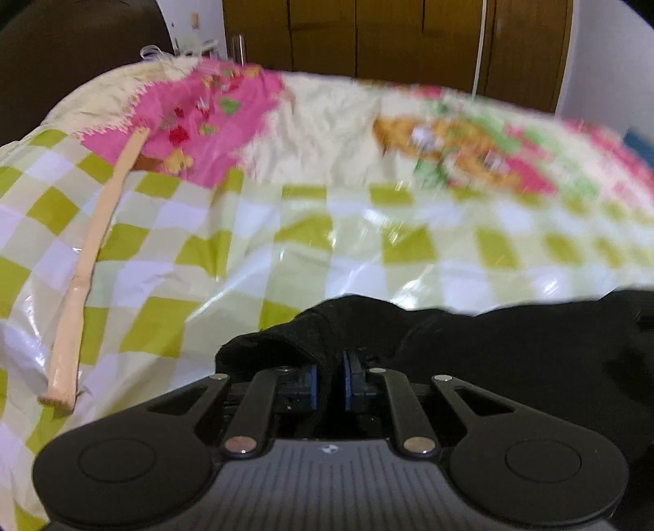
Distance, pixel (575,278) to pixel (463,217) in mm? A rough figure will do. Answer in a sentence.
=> The distance is about 159 mm.
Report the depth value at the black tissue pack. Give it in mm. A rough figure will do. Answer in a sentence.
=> I don't see a black tissue pack.
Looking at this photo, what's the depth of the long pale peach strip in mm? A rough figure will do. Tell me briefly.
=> 243 mm from the camera.
